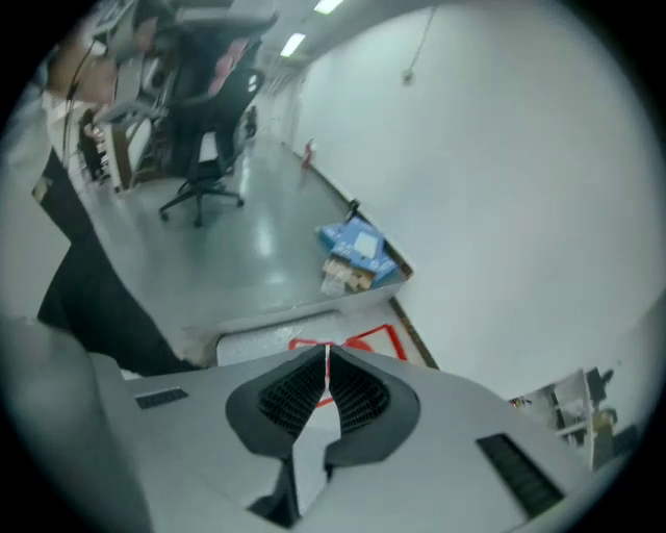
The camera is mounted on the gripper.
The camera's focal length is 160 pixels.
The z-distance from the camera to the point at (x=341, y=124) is 146.0 centimeters.
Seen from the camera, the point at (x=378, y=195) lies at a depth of 121.9 centimeters.
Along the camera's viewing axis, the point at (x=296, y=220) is 117.7 centimeters out.
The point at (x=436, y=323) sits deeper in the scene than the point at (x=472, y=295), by 20.5 centimeters.
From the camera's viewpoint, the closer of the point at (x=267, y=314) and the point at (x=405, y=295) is the point at (x=267, y=314).
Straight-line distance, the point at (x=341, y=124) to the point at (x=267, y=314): 210.2 centimeters.
